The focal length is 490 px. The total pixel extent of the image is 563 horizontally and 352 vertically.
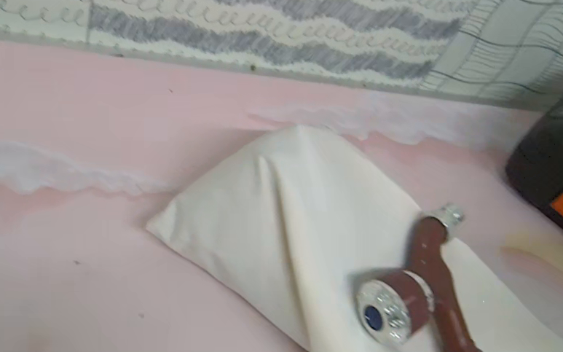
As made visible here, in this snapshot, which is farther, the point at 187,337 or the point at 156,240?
the point at 156,240

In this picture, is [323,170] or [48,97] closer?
[323,170]

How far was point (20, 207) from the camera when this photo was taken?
1.030 feet

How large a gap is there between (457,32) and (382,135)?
0.575 ft

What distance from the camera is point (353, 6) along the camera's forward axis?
21.11 inches

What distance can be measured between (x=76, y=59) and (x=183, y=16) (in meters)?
0.115

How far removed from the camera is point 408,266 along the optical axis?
350 millimetres

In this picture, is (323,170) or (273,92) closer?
(323,170)

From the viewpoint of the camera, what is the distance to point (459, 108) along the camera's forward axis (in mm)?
628

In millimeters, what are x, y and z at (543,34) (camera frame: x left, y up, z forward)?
(-323, 166, 654)

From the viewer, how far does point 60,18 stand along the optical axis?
1.464 feet

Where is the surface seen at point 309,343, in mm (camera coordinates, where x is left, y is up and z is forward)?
(-16, -99, 317)

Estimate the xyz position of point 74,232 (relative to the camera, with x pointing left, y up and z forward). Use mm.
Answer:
(141, -36, 318)

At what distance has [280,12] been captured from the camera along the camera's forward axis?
20.20 inches

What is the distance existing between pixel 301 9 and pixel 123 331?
14.13 inches

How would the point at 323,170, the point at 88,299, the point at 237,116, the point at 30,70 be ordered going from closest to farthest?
the point at 88,299 → the point at 323,170 → the point at 30,70 → the point at 237,116

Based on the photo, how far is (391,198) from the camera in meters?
0.356

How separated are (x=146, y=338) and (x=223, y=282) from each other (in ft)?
0.213

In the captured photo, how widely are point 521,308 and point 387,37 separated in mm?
303

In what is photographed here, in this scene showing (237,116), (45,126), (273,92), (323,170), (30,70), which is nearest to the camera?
(323,170)

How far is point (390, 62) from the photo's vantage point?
0.609m

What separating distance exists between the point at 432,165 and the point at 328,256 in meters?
0.248

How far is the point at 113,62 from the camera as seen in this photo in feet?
1.464
